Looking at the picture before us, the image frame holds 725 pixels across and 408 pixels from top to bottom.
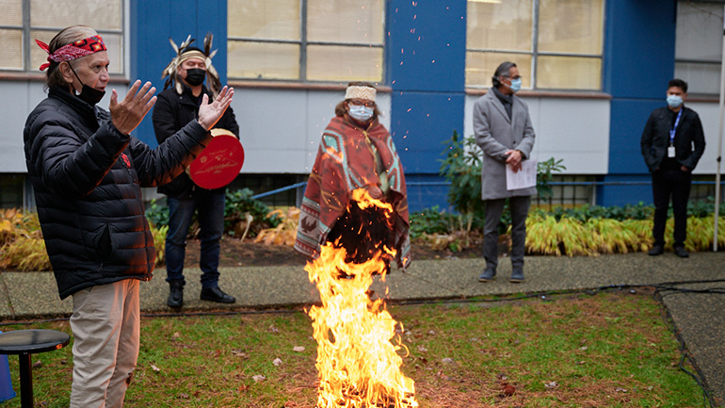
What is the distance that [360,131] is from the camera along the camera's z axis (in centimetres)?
596

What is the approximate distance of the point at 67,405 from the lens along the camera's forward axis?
4184mm

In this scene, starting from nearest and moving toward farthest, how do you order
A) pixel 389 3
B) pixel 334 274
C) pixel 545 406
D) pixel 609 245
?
pixel 545 406, pixel 334 274, pixel 609 245, pixel 389 3

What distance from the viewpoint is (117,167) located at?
10.5 ft

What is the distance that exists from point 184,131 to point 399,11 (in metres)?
9.10

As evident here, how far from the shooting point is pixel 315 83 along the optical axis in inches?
457

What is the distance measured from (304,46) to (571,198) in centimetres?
582

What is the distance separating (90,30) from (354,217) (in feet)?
10.3

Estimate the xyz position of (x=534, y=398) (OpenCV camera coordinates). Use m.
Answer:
(1.10, 1.25, 4.46)

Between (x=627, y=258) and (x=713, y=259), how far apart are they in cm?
110

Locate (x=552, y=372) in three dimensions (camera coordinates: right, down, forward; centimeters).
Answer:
(135, 120, 494)

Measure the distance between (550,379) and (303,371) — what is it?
67.7 inches

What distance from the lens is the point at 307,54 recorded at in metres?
11.7

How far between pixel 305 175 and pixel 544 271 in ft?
16.0

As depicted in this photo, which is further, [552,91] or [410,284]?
[552,91]

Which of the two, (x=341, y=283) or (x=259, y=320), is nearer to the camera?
(x=341, y=283)

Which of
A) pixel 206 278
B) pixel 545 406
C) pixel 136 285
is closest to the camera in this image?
pixel 136 285

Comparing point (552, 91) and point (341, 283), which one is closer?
point (341, 283)

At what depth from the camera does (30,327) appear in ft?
18.5

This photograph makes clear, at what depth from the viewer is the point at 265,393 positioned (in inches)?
177

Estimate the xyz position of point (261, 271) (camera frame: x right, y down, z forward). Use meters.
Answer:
(-1.15, 0.77, 7.91)

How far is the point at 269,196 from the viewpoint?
11750 millimetres

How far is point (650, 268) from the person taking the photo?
849 centimetres
